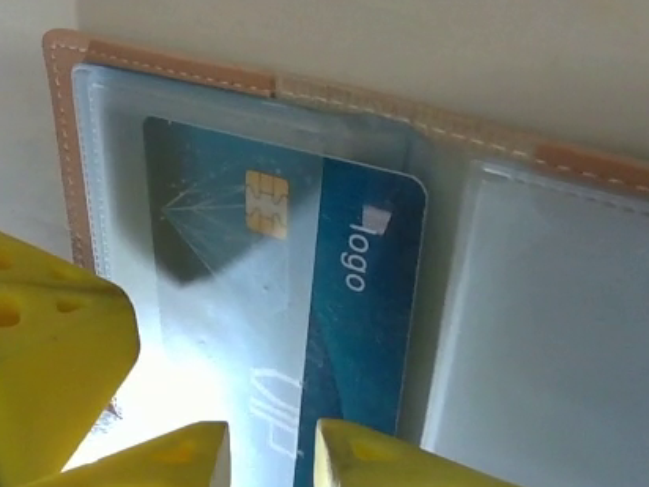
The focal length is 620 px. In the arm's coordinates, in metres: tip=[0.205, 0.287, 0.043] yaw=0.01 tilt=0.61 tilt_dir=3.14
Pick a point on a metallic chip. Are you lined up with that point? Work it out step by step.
Metallic chip: at (265, 204)
Spot straight below the gripper: (351, 366)
Offset right in the image ≈ -0.019 m
Offset up in the image ≈ 0.027 m
Image right, in the arm's axes = (cos(yaw), sin(yaw)) = (cos(0.01), sin(0.01)) = (1.000, 0.010)
Image up, in the arm's axes = (-sin(yaw), cos(yaw)) = (-0.010, 1.000)
Move = offset right × image right + offset up × image up = -0.019 × (1.000, 0.010) + 0.027 × (-0.010, 1.000) = (-0.019, 0.027) m
Target = tip + move = (0.205, 0.287) + (-0.019, 0.027) = (0.186, 0.314) m
Length of the move = √((-0.019)² + 0.027²) = 0.033 m
Lined up (within 0.02 m)? 0.033 ≥ 0.02, so no
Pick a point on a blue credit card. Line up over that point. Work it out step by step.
Blue credit card: at (315, 309)
Spot straight below the gripper: (351, 366)
Offset right in the image ≈ -0.008 m
Offset up in the image ≈ 0.009 m
Image right, in the arm's axes = (cos(yaw), sin(yaw)) = (cos(0.01), sin(0.01)) = (1.000, 0.010)
Image up, in the arm's axes = (-sin(yaw), cos(yaw)) = (-0.010, 1.000)
Move = offset right × image right + offset up × image up = -0.008 × (1.000, 0.010) + 0.009 × (-0.010, 1.000) = (-0.008, 0.009) m
Target = tip + move = (0.205, 0.287) + (-0.008, 0.009) = (0.197, 0.296) m
Length of the move = √((-0.008)² + 0.009²) = 0.012 m
Already lined up (within 0.02 m)? 0.012 < 0.02, so yes
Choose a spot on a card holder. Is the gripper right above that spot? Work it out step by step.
Card holder: at (175, 62)
Spot straight below the gripper: (351, 366)
Offset right in the image ≈ -0.044 m
Offset up in the image ≈ 0.048 m
Image right, in the arm's axes = (cos(yaw), sin(yaw)) = (cos(0.01), sin(0.01)) = (1.000, 0.010)
Image up, in the arm's axes = (-sin(yaw), cos(yaw)) = (-0.010, 1.000)
Move = offset right × image right + offset up × image up = -0.044 × (1.000, 0.010) + 0.048 × (-0.010, 1.000) = (-0.044, 0.048) m
Target = tip + move = (0.205, 0.287) + (-0.044, 0.048) = (0.161, 0.335) m
Length of the move = √((-0.044)² + 0.048²) = 0.065 m
Lined up (within 0.02 m)? 0.065 ≥ 0.02, so no
